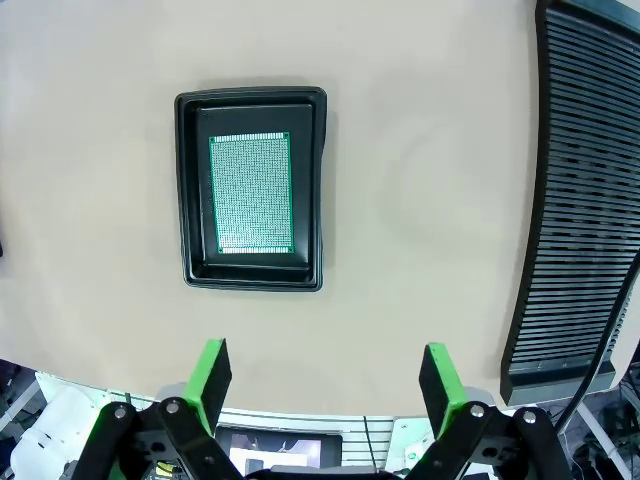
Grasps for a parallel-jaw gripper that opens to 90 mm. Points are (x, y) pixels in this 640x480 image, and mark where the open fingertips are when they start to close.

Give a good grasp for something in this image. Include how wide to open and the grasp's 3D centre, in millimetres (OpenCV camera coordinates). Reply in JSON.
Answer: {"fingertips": [[170, 192], [216, 189]], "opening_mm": 51, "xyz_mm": [-126, -60, 339]}

